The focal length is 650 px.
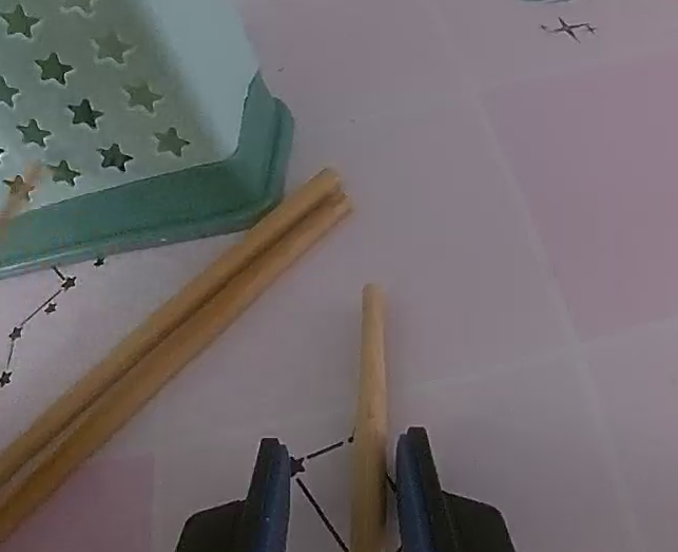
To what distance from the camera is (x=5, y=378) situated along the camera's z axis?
184 mm

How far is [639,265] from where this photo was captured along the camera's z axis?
0.141 m

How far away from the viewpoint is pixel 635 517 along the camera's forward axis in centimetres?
10.7

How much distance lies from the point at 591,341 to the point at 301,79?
0.145 m

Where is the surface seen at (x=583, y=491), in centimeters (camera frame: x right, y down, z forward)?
(4.7, 4.1, 11.4)

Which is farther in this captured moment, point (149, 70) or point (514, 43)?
point (514, 43)

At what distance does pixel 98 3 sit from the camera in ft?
0.440

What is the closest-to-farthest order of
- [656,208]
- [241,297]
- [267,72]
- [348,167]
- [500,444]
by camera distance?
[500,444], [656,208], [241,297], [348,167], [267,72]

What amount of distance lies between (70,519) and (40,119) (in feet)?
0.347

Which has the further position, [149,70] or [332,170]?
[332,170]

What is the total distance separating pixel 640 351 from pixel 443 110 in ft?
0.327

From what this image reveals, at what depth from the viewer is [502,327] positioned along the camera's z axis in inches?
5.61

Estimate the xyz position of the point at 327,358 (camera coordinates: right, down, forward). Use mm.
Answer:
(-3, 19, 152)

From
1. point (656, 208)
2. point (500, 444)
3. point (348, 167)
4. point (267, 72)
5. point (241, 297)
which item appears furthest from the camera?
point (267, 72)

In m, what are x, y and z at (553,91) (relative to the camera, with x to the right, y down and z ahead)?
(0.065, -0.057, 0.186)

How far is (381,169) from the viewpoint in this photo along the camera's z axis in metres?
0.186

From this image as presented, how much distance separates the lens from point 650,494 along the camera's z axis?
0.357ft

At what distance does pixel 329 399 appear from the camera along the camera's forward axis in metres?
0.145

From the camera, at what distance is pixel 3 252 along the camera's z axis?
204 millimetres

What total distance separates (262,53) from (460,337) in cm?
15.8

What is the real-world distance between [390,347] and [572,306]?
4.3cm

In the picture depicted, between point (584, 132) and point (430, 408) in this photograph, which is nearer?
point (430, 408)

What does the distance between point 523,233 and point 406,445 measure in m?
0.070
